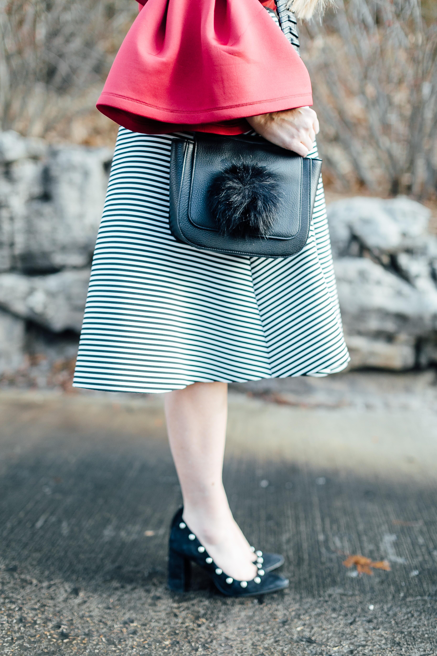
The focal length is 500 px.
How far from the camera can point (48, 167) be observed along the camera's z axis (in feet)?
9.59

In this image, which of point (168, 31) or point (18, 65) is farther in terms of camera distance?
point (18, 65)

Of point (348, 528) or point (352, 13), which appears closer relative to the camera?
point (348, 528)

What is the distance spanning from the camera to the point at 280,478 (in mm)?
1980

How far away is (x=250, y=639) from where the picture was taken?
1194 mm

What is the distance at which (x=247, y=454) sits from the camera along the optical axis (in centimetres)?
218

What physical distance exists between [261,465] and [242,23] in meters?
1.60

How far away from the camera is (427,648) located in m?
1.17

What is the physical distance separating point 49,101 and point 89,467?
3071mm

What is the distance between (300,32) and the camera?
3215 mm

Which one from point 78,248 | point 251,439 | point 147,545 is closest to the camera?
point 147,545

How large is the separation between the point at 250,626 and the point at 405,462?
1148mm

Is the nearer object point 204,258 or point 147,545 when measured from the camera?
point 204,258

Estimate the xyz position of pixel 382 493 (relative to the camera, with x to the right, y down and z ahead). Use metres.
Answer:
(0.61, 0.62, 1.88)

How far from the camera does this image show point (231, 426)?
244cm

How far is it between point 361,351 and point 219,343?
1.67 m

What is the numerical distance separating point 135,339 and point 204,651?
735mm

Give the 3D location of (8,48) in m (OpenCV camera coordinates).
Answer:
(-1.37, -1.82, 3.27)

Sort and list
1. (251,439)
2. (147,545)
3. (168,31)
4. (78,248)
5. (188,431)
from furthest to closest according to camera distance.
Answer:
(78,248) → (251,439) → (147,545) → (188,431) → (168,31)

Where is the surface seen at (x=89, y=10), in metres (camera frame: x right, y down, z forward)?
(-0.93, -2.29, 3.62)

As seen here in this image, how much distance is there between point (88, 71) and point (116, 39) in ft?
1.18

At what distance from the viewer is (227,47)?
0.98 m

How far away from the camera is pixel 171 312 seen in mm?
1163
